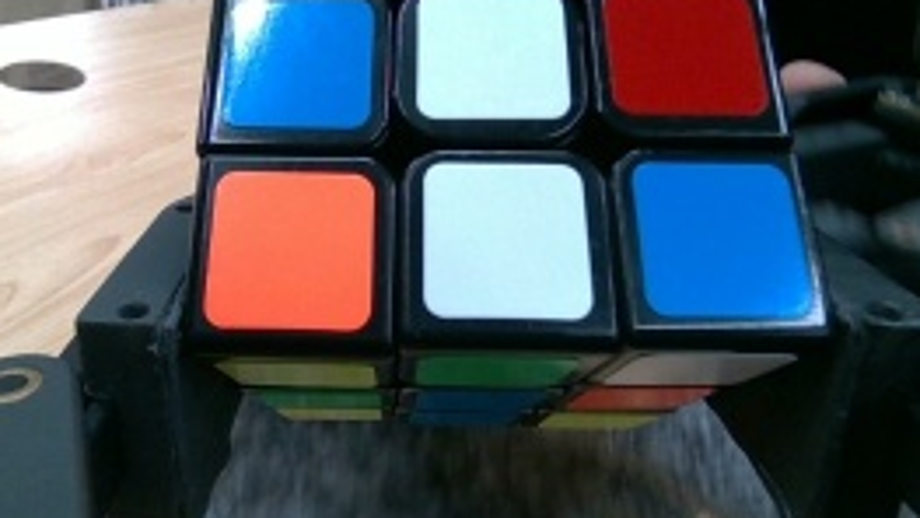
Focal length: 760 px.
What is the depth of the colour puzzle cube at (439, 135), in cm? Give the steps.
Actual size: about 5.8 cm
Opposite edges: (200, 128), (787, 146)
Apparent size = sqrt((787 - 200)^2 + (146 - 128)^2) = 587 px
Depth = focal length * actual size / apparent size = 760 * 5.8 / 587 = 7.5 cm
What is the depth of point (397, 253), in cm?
7.1
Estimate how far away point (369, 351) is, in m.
0.069
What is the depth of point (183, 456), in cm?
7.5
